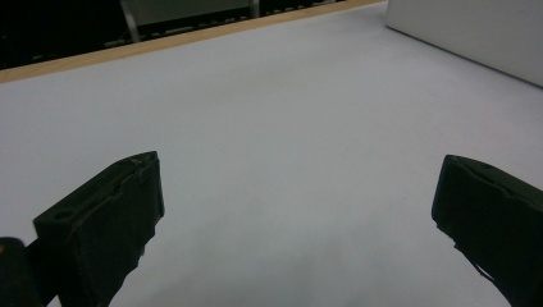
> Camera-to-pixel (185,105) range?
About 27.7 centimeters.
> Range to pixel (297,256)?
About 16.5 centimeters.
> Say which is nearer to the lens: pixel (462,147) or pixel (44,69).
Pixel (462,147).
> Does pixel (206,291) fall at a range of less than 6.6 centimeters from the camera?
Nope.
